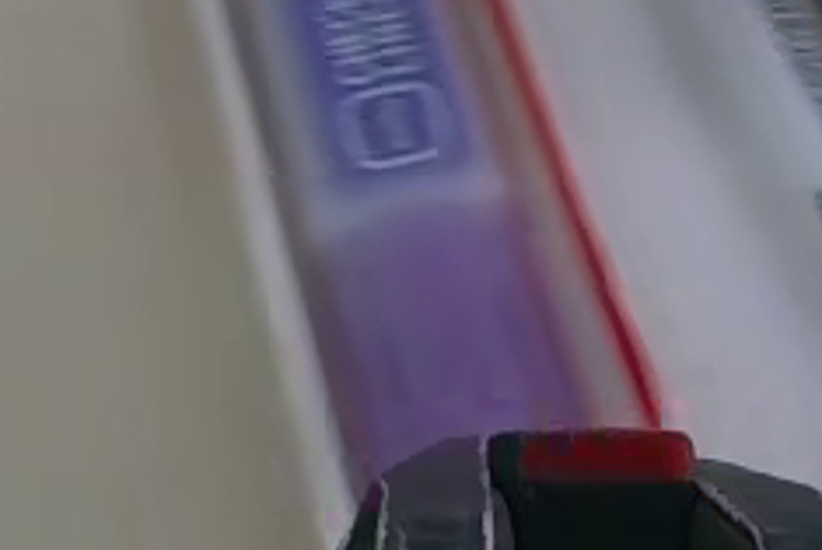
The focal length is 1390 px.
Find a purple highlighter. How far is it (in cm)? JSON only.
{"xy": [435, 327], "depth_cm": 15.9}
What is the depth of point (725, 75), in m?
0.185
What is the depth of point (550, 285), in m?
0.165
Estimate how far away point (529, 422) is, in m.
0.155
